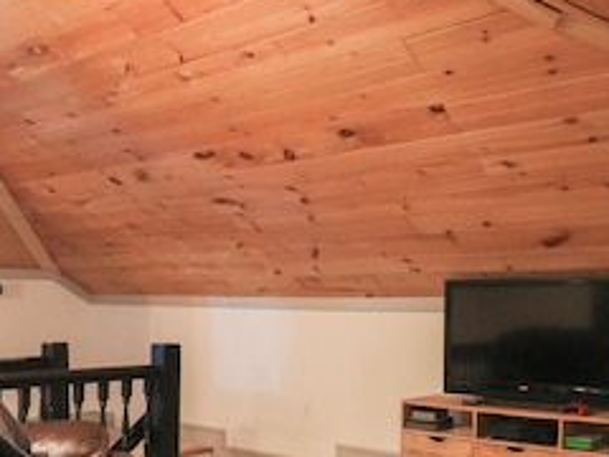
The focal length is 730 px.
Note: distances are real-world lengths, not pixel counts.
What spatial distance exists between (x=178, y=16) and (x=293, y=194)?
48.9 inches

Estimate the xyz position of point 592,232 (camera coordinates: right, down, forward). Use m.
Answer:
(1.51, 0.03, 3.78)

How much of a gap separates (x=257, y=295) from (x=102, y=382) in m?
2.13

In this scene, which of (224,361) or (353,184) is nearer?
(353,184)

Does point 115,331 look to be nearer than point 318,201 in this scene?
No

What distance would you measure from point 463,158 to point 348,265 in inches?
59.0

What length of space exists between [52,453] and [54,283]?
385 cm

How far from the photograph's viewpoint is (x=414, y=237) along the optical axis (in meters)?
4.39

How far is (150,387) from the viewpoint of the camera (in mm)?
4191

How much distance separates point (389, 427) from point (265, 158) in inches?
84.3

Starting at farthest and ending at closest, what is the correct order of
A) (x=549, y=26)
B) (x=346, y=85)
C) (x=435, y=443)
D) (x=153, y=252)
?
(x=153, y=252) → (x=435, y=443) → (x=346, y=85) → (x=549, y=26)

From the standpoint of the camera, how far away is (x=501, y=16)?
9.54 feet

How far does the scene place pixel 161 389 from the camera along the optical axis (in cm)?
412

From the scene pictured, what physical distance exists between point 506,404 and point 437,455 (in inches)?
20.4

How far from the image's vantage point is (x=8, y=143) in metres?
5.29

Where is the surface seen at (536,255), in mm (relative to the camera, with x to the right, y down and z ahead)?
(1332, 166, 4145)

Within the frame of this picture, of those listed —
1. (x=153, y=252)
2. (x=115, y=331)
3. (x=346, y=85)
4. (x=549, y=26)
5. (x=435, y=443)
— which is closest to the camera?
(x=549, y=26)

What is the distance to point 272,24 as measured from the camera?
340 cm

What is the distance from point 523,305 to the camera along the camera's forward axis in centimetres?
419

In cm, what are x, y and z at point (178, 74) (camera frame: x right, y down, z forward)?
(-62, -75, 394)

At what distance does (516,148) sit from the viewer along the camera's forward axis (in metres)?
3.46

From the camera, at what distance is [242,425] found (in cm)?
601

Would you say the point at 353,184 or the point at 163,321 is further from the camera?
the point at 163,321
